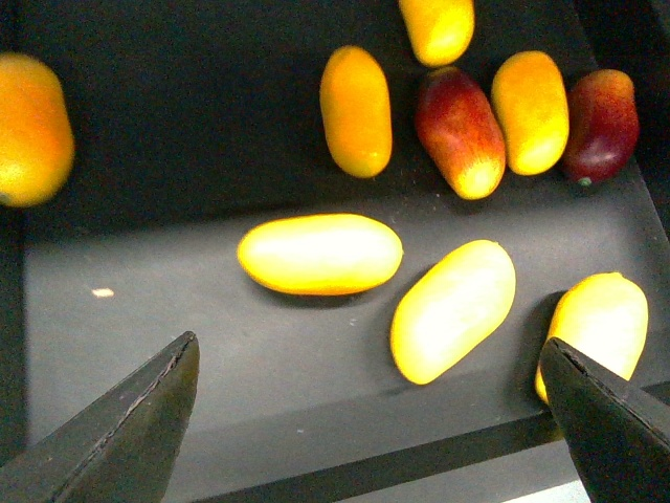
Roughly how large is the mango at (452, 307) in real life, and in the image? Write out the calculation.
Real span ≈ 11.2 cm
Endpoints: (394, 358), (510, 259)
Span in the image = √((510 - 394)² + (358 - 259)²) = 153 px
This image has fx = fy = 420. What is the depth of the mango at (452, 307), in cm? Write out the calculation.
Depth = focal length · real span / span in the image = 420 · 11.2 / 153 = 30.7 cm
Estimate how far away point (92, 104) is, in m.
0.350
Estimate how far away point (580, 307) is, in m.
0.307
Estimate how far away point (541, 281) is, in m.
0.361
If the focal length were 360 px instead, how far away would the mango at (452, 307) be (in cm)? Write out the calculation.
Depth = focal length · real span / span in the image = 360 · 11.2 / 153 = 26.4 cm
